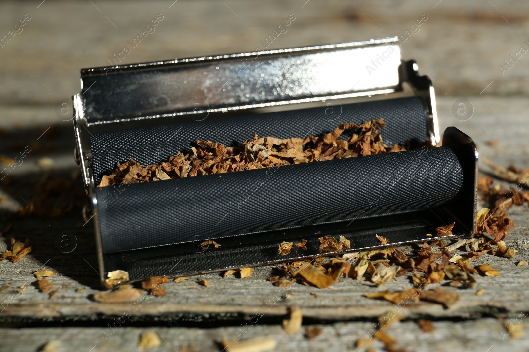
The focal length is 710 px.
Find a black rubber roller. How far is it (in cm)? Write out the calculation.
Location: (275, 197)
Edge pixels: (101, 220), (461, 173)
Size in pixels = √((461 - 101)² + (220 - 173)²) = 363 px
True size ≈ 7.0 cm
Distance from the camera = focal length × true size / size in pixels = 710 × 7.0 / 363 = 13.7 cm
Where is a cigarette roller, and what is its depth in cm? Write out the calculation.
Location: (266, 192)
Edge pixels: (82, 164), (476, 151)
Size in pixels = √((476 - 82)² + (164 - 151)²) = 394 px
True size ≈ 8.0 cm
Distance from the camera = focal length × true size / size in pixels = 710 × 8.0 / 394 = 14.4 cm
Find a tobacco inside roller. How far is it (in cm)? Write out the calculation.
Location: (257, 154)
Edge pixels: (102, 177), (405, 148)
Size in pixels = √((405 - 102)² + (177 - 148)²) = 304 px
True size ≈ 6.3 cm
Distance from the camera = focal length × true size / size in pixels = 710 × 6.3 / 304 = 14.7 cm
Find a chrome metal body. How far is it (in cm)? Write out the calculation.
Location: (240, 90)
Edge pixels: (75, 113), (415, 65)
Size in pixels = √((415 - 75)² + (113 - 65)²) = 343 px
True size ≈ 7.5 cm
Distance from the camera = focal length × true size / size in pixels = 710 × 7.5 / 343 = 15.5 cm
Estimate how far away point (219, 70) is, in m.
0.15
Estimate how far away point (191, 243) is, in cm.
14.0
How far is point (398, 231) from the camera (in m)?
0.14
